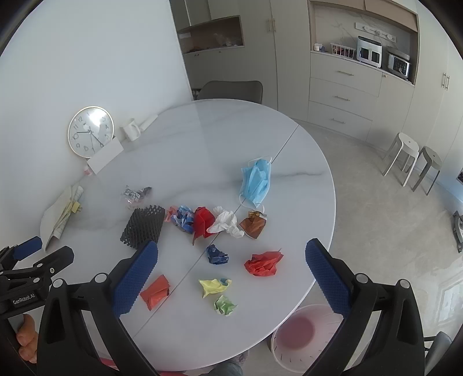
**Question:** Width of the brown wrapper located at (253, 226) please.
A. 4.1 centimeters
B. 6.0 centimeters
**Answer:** B

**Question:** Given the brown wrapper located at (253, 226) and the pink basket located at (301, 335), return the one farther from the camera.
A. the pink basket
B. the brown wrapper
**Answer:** A

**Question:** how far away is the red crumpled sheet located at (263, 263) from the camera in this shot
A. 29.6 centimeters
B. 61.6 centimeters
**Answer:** A

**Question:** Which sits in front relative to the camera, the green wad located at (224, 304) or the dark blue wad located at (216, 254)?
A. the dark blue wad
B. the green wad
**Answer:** B

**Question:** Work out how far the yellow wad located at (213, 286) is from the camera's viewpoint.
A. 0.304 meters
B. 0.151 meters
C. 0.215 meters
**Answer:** A

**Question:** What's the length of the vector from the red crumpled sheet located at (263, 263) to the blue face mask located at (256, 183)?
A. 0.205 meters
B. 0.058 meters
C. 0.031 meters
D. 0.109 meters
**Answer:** A

